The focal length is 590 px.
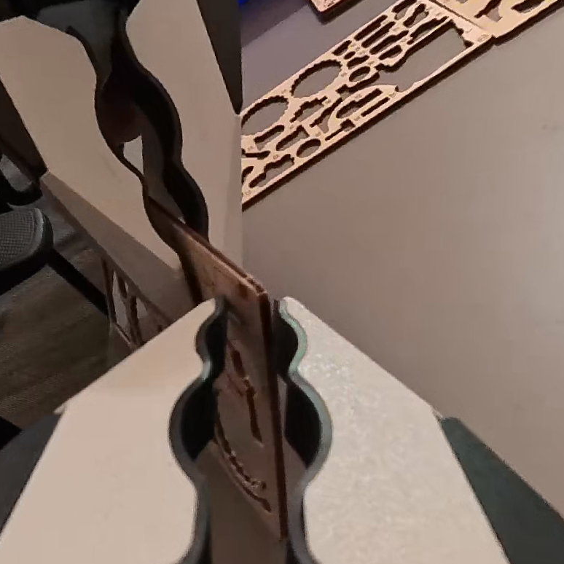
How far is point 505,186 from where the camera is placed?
0.24m

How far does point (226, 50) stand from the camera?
0.19 metres

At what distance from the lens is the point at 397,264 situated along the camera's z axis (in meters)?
0.24

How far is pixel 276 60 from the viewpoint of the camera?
41.0 cm

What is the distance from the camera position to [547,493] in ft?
0.51

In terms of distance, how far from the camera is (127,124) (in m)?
0.22

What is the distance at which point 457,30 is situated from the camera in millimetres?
323

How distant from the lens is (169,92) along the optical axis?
17.6cm

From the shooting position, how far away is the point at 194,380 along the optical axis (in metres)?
0.10
